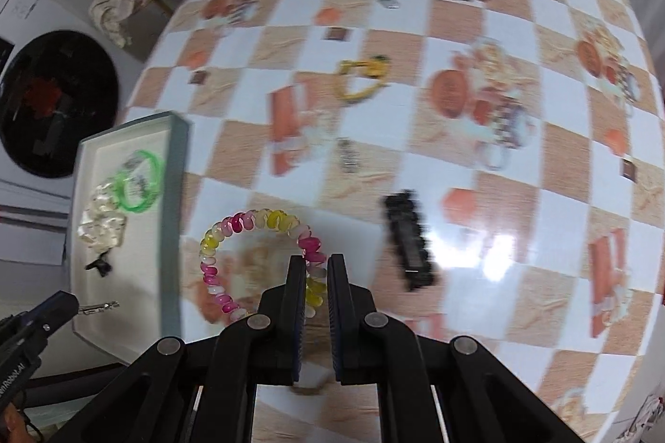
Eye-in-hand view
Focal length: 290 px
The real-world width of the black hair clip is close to 2.8 cm.
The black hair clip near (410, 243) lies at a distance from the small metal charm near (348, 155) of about 9.3 cm.
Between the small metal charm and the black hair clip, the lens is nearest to the black hair clip.
